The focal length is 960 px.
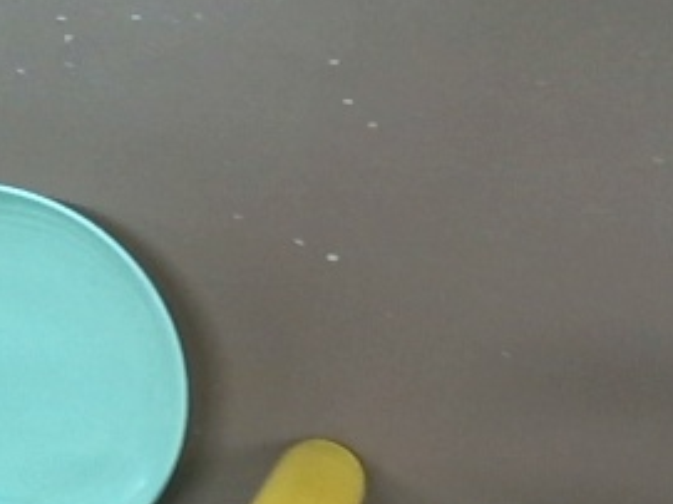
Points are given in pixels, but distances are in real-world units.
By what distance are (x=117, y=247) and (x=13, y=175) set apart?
0.231 ft

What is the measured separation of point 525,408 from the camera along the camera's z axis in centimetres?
47.3

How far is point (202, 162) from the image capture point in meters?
0.484

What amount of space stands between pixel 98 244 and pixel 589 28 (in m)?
0.256

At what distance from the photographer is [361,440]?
1.605ft

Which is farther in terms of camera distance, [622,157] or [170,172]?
[170,172]

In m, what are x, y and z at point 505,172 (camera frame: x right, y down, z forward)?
(0.082, -0.038, 0.461)

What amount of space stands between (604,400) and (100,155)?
0.906 feet

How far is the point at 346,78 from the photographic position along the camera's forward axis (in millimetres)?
467

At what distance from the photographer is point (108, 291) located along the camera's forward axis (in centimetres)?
49.1

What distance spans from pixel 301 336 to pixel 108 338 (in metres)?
0.096

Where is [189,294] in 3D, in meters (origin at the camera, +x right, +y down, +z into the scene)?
(-0.072, 0.022, 0.494)

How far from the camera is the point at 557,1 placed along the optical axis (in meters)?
0.447

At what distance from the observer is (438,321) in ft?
1.558

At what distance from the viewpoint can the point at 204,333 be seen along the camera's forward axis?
49.5cm

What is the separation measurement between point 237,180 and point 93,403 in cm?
13.6

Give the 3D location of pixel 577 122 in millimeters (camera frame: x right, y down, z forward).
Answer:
(115, -62, 452)

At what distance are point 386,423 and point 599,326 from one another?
4.65 inches

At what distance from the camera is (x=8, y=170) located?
0.500 m

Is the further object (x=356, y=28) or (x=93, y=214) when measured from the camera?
(x=93, y=214)
